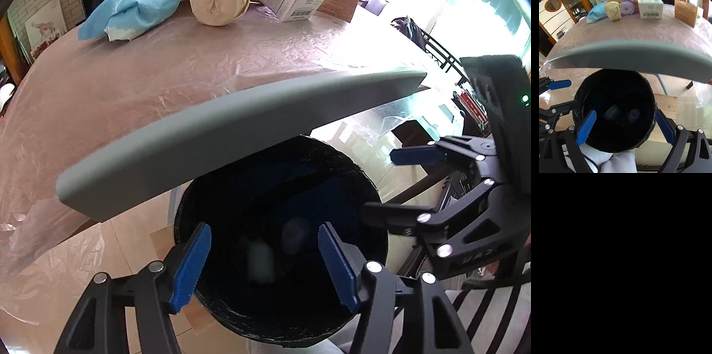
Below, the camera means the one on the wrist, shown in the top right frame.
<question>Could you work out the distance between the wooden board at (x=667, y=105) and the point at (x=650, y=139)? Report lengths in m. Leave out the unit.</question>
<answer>0.191</answer>
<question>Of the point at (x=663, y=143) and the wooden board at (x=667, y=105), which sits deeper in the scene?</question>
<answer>point at (x=663, y=143)</answer>
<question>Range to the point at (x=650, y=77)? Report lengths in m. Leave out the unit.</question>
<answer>0.928</answer>
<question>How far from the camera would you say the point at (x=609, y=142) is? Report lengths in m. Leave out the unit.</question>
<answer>0.171</answer>
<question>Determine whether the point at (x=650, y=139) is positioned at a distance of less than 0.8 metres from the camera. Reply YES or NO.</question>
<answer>YES</answer>
